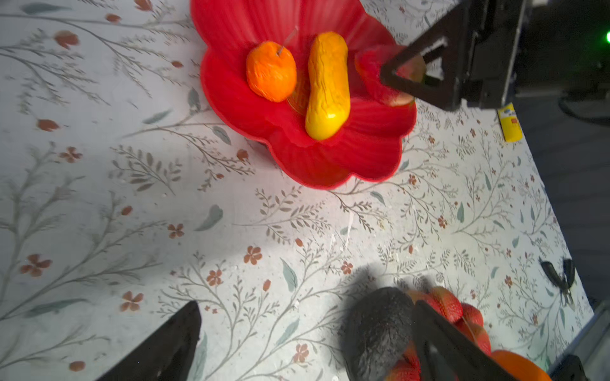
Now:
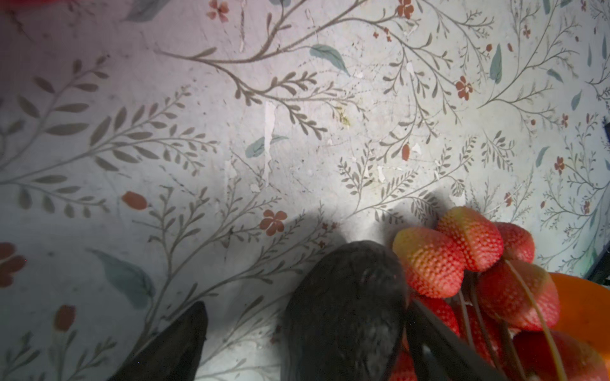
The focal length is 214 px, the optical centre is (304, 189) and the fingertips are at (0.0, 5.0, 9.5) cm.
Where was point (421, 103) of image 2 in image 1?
[419, 225]
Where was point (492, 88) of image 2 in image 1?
[458, 224]
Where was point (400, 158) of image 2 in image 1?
[407, 251]
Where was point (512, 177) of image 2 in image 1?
[475, 281]
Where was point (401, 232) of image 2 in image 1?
[408, 291]
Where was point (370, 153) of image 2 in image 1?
[393, 245]
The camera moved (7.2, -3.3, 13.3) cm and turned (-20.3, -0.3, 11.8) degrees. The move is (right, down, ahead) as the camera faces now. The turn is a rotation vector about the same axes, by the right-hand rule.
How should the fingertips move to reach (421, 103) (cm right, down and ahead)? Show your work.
Match in image 1: (419, 225)
Lens distortion: small, but non-square pixels can throw off triangulation
Estimated depth ≈ 15.4 cm
Right of the camera ≈ 8.4 cm
Down from the camera ≈ -5.8 cm
From the fingertips = (right, down, depth) - fingertips = (8.4, -5.8, 15.4) - (0.0, 5.0, 9.5) = (8.4, -10.8, 5.9) cm
Between the fingers? no
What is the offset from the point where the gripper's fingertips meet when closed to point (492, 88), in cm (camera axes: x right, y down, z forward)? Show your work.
Match in image 1: (458, 224)
Lens distortion: small
Corrected for the turn = (458, 224) rotated by (20.3, 0.3, -11.8) degrees = (461, 114)
Disparity in x = 461 - 492 = -31 px
Pixels from centre = 461 - 304 = 157 px
Depth = (focal length × move right - pixels from centre × move ahead) / disparity = (214 × 7.2 - 157 × 13.3) / (-31) = (1540.8 - 2088.1) / (-31) = -547.3 / (-31) = 17.7 cm
Right of the camera ≈ 15.6 cm
Down from the camera ≈ -7.9 cm
From the fingertips = (right, down, depth) - fingertips = (15.6, -7.9, 17.7) - (0.0, 5.0, 9.5) = (15.6, -12.9, 8.2) cm
Between the fingers? no
